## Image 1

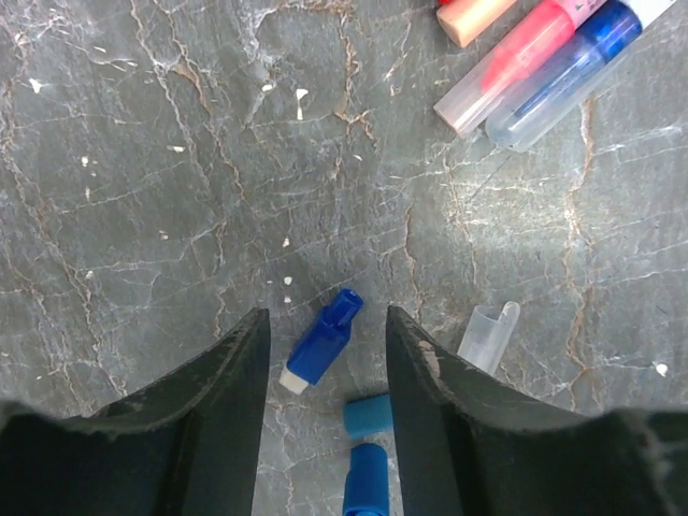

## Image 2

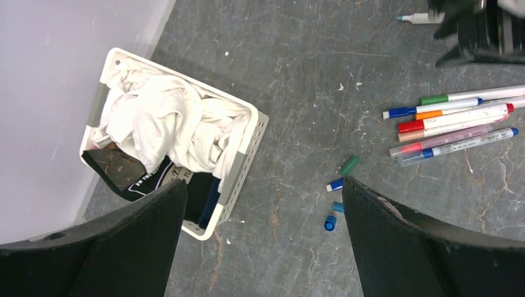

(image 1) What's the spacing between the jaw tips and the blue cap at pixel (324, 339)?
1.0cm
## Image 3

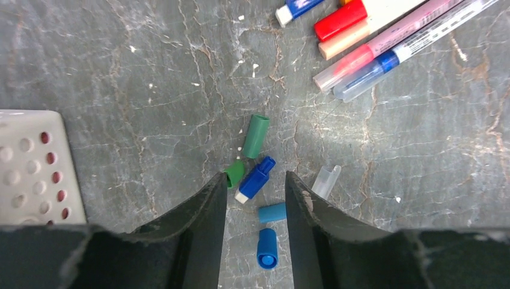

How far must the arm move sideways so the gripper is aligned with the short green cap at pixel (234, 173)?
1.6cm left
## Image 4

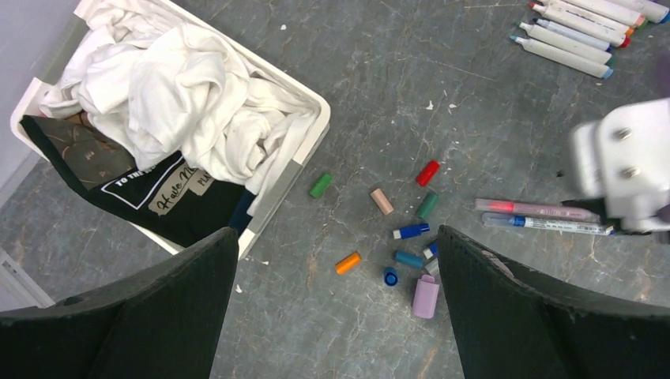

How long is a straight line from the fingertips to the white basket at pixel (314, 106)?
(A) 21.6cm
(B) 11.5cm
A
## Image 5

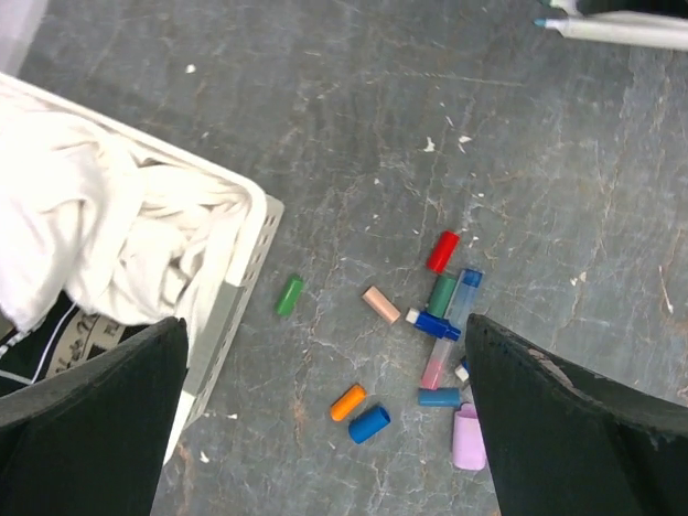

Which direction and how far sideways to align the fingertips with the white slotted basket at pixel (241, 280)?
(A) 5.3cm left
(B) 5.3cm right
A
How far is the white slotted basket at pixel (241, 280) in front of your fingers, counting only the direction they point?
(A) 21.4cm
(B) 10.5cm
B
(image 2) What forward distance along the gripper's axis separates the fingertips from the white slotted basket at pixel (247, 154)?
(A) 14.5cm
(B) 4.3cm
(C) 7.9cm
A
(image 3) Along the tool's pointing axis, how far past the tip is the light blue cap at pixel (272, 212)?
0.8cm
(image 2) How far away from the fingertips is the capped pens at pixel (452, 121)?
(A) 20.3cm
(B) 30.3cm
B
